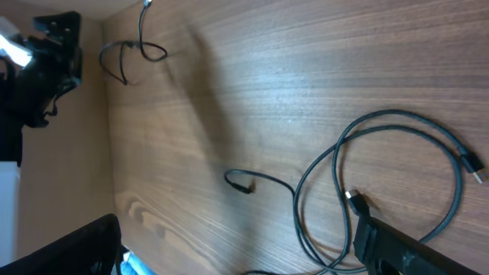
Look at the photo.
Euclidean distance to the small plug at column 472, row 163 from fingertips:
28.8 centimetres
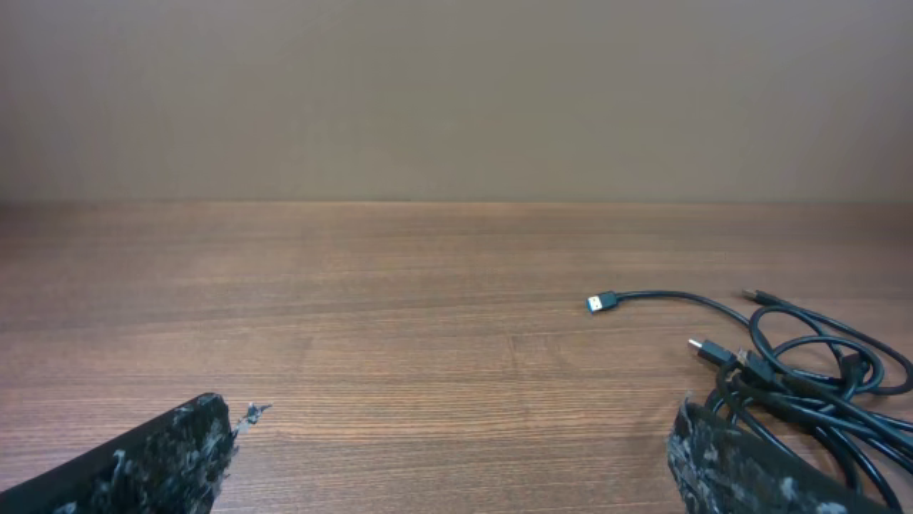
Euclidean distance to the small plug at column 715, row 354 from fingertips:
33.4 centimetres
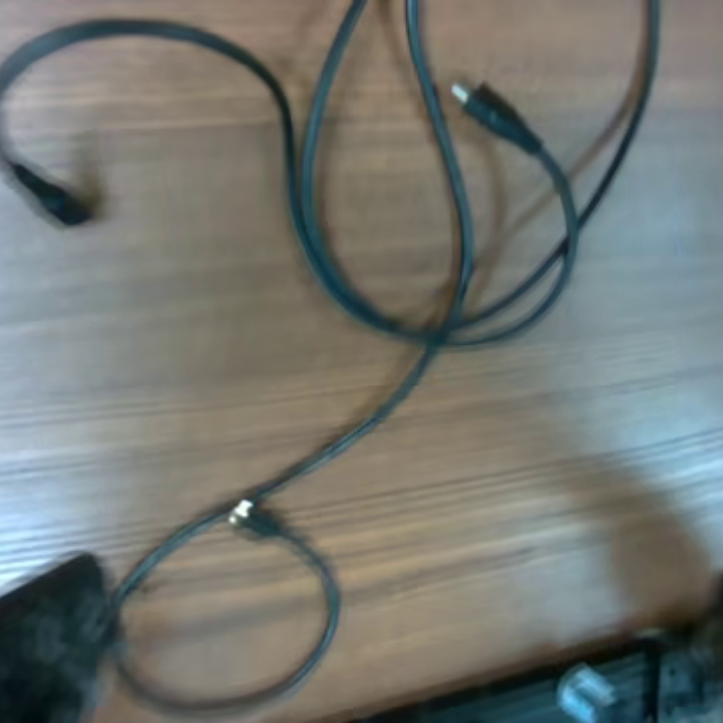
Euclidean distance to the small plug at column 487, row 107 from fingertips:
28.0 centimetres
